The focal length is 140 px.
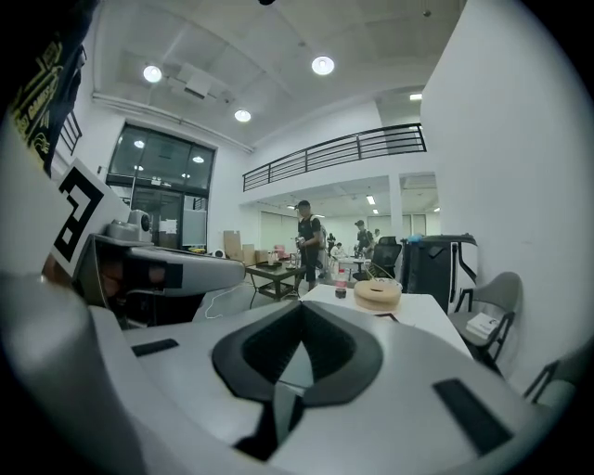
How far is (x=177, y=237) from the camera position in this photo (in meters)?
3.930

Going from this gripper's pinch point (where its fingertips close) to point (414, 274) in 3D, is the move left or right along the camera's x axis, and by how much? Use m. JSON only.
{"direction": "right", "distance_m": 1.171}

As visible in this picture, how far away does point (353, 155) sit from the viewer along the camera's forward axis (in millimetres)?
3079

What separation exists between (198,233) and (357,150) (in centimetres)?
579.9

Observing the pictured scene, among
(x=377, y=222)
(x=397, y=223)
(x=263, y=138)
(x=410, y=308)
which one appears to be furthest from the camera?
(x=377, y=222)

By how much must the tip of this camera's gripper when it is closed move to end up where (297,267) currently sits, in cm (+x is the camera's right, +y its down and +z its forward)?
(-3.3, 37.8, 172.6)

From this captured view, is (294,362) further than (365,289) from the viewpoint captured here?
No

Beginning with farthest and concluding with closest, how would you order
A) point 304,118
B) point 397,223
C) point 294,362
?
point 304,118 → point 397,223 → point 294,362

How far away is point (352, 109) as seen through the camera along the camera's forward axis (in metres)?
3.096

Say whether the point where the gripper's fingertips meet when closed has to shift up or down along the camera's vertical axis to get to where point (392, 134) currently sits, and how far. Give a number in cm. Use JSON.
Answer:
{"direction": "up", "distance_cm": 243.9}

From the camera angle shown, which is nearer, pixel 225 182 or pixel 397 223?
pixel 397 223

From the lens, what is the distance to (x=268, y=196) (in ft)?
15.123

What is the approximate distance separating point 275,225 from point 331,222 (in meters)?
3.051

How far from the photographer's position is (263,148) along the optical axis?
5131mm

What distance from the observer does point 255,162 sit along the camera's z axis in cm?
533.1

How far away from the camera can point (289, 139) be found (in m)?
4.339

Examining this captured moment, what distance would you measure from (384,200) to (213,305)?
571.2 centimetres

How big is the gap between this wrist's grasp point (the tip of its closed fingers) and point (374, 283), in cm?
69.0

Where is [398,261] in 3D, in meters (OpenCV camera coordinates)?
(1.727, 0.457, 2.159)

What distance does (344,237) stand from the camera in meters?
6.652

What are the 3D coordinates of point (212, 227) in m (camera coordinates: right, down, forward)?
(-3.319, -0.282, 4.756)

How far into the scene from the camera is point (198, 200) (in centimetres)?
452.4

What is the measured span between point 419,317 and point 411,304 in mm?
122

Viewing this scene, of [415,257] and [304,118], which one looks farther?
[304,118]

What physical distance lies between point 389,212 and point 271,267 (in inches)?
248.95

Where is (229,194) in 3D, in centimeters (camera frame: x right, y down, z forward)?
(-287.9, -166.7, 523.6)

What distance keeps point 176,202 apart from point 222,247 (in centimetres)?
234.8
